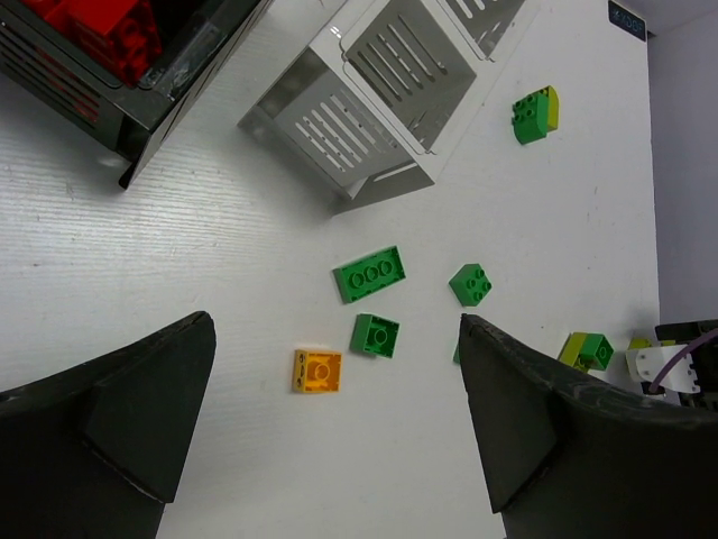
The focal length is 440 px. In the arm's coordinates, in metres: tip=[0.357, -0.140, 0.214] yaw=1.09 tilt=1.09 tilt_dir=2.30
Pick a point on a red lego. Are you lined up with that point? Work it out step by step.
Red lego: pixel (116, 30)
Spot straight below the gripper: (191, 318)
Gap right in the picture ≈ -0.065 m
Gap up in the picture ≈ 0.135 m
Picture right, in the arm's axes = (cos(yaw), sin(yaw)) = (cos(1.09), sin(1.09)) = (0.462, 0.887)
Picture up, in the arm's axes = (-sin(yaw), cos(yaw)) = (-0.887, 0.462)
Move = gap right · picture right + gap up · picture up = -0.065 · (0.462, 0.887) + 0.135 · (-0.887, 0.462) = (-0.150, 0.005) m
New position = tip + move = (0.357, -0.140) + (-0.150, 0.005) = (0.207, -0.135) m
Length of the move = √((-0.150)² + 0.005²) = 0.150 m
Lined up (within 0.02 m)? 0.150 ≥ 0.02, so no
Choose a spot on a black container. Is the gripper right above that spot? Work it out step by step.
Black container: pixel (126, 106)
Spot straight below the gripper: (191, 318)
Gap right in the picture ≈ -0.061 m
Gap up in the picture ≈ 0.090 m
Picture right, in the arm's axes = (cos(yaw), sin(yaw)) = (cos(1.09), sin(1.09)) = (0.462, 0.887)
Picture up, in the arm's axes = (-sin(yaw), cos(yaw)) = (-0.887, 0.462)
Move = gap right · picture right + gap up · picture up = -0.061 · (0.462, 0.887) + 0.090 · (-0.887, 0.462) = (-0.108, -0.013) m
New position = tip + move = (0.357, -0.140) + (-0.108, -0.013) = (0.249, -0.153) m
Length of the move = √((-0.108)² + (-0.013)²) = 0.109 m
Lined up (within 0.02 m)? 0.109 ≥ 0.02, so no
